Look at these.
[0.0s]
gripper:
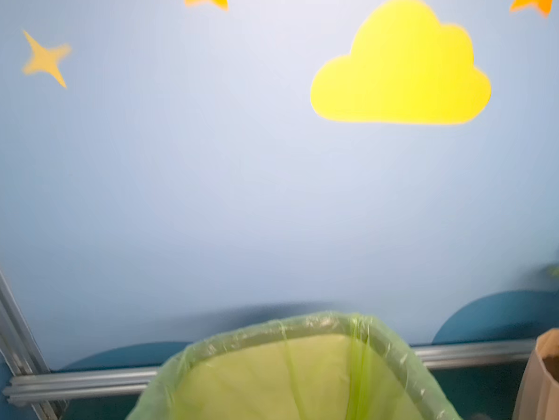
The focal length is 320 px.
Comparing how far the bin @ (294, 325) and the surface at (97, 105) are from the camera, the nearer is the bin @ (294, 325).
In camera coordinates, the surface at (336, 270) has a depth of 20.4 inches.
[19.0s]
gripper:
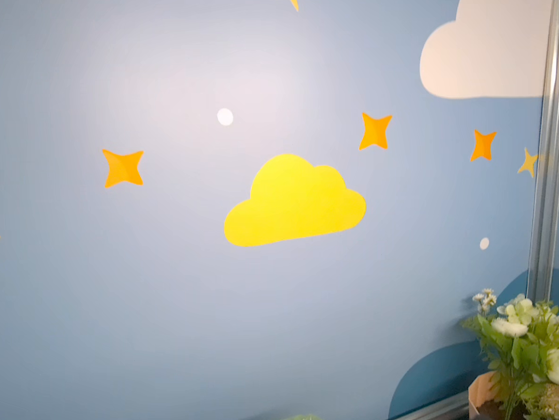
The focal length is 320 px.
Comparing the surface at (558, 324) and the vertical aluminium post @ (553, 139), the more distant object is the vertical aluminium post @ (553, 139).
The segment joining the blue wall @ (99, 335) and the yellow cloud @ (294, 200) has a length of 12.9 inches.
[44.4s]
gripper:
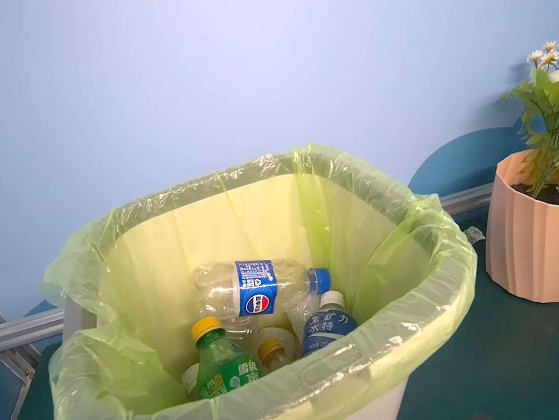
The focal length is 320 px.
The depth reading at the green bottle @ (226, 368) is 10.8 inches.
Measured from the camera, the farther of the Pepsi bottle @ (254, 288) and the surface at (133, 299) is the Pepsi bottle @ (254, 288).
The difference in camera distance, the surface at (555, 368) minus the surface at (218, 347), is 3.9 inches.
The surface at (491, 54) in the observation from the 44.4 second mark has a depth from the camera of 21.0 inches.
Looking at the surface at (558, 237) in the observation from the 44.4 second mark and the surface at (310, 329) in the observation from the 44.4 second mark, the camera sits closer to the surface at (310, 329) in the observation from the 44.4 second mark.
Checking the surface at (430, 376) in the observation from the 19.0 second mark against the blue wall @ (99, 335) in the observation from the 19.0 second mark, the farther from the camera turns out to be the surface at (430, 376) in the observation from the 19.0 second mark.
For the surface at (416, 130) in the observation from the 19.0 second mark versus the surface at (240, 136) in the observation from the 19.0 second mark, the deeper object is the surface at (416, 130) in the observation from the 19.0 second mark.
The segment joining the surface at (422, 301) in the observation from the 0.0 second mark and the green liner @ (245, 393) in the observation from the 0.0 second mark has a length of 15.0 inches.
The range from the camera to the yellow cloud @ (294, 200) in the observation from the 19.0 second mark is 19.6 inches.
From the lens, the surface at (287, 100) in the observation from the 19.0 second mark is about 18.8 inches away.
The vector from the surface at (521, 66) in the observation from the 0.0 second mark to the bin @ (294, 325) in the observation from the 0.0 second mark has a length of 16.2 inches.
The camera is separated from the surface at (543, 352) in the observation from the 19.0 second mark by 17.5 inches.
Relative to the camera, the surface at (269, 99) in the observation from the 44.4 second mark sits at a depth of 19.0 inches.
